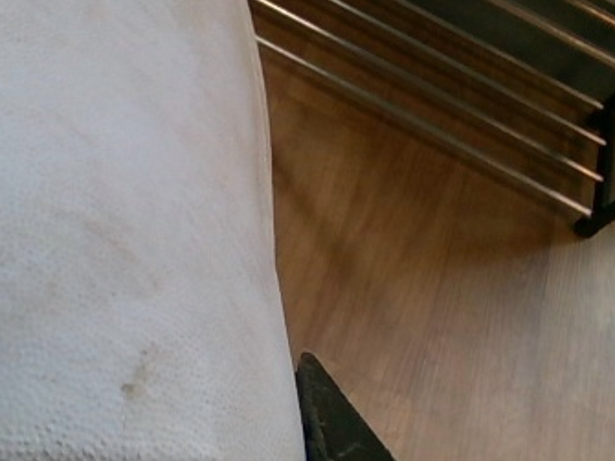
Question: How far off is the spot at x=340, y=129 from whoever took this picture, in inches?
Answer: 29.0 in

Question: closer one? the spot at x=577, y=443 / the spot at x=109, y=349
Answer: the spot at x=109, y=349

Question: The spot at x=210, y=450 is how far from the spot at x=564, y=241, in inches?
Answer: 29.7 in

Question: Distance, the spot at x=109, y=349 to the spot at x=340, y=129, in inches?
Answer: 27.1 in

Question: Could you figure out which of the spot at x=579, y=335 and the spot at x=210, y=450 is farther away?
Answer: the spot at x=579, y=335

Question: How far away from the viewer does the spot at x=127, y=215 sit, in inches?
Answer: 2.6 in

Question: Depth to the spot at x=564, y=241, please. Use inches.
Answer: 30.3 in

Question: For the log: distance between the spot at x=127, y=215 and the spot at x=579, y=335, in inches?
Answer: 28.0 in

